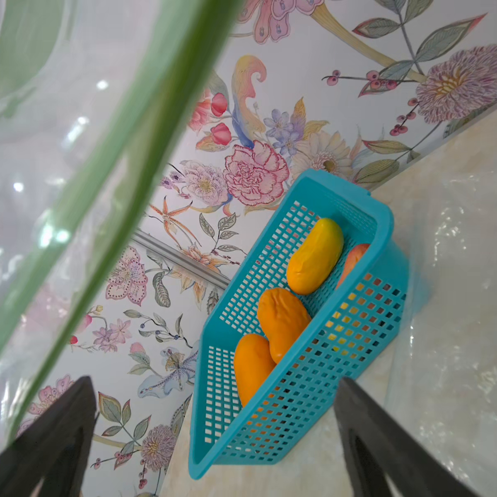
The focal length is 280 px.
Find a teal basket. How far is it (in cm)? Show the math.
Position in the image: (252, 433)
Opposite edges: (214, 464), (380, 202)
Apparent size = √((380 - 214)² + (464 - 202)²) = 310 px
Physical size ≈ 31.6 cm
Depth = focal length · physical size / apparent size = 280 · 31.6 / 310 = 28.5 cm
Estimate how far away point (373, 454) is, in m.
0.078
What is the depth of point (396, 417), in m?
0.248
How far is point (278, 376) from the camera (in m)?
0.257
